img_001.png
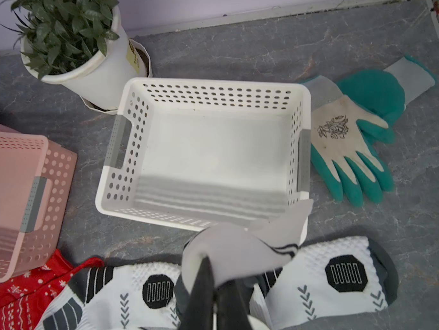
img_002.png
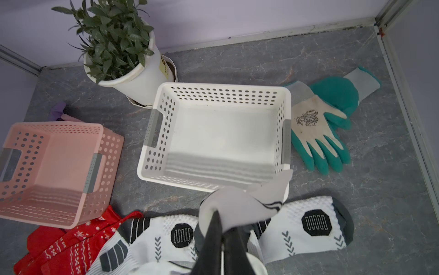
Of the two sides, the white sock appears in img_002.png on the right.
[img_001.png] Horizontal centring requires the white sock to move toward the left.
